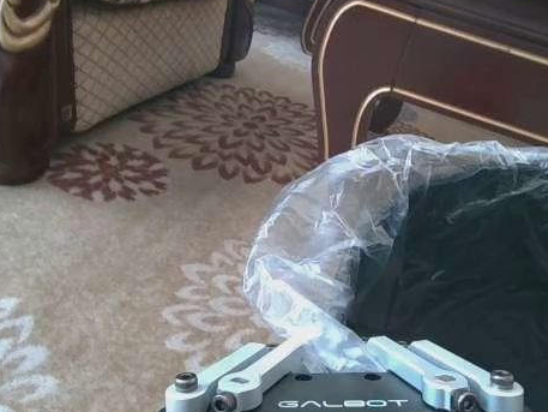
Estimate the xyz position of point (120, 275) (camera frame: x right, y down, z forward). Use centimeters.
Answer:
(-21.7, 10.0, 68.1)

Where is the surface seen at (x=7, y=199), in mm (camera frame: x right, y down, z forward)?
(-422, -9, 774)

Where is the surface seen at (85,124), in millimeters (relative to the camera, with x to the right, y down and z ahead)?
(-356, -154, 922)

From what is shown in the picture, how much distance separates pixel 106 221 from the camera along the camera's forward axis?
2.553 ft

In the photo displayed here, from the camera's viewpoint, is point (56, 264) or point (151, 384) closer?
point (151, 384)

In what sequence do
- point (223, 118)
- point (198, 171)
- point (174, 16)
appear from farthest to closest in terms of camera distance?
point (223, 118)
point (174, 16)
point (198, 171)

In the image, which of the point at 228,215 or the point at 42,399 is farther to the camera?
the point at 228,215

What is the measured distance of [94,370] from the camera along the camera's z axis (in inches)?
21.45

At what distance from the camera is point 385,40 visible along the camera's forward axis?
2.027ft

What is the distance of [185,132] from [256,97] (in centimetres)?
35.8

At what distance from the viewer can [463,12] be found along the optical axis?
0.569 meters

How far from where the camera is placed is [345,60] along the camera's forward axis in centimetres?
64.9

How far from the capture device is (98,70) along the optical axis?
0.896 meters

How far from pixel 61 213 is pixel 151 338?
0.982 feet

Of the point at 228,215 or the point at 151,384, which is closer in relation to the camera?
the point at 151,384

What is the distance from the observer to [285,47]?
1970 millimetres

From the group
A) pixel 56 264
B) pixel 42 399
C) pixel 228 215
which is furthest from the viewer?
pixel 228 215

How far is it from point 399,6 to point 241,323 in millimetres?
463

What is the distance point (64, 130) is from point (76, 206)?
0.511 feet

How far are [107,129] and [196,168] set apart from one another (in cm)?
22.5

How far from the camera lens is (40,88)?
2.487 feet

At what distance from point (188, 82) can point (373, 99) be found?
33.22 inches

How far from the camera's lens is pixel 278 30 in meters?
2.184
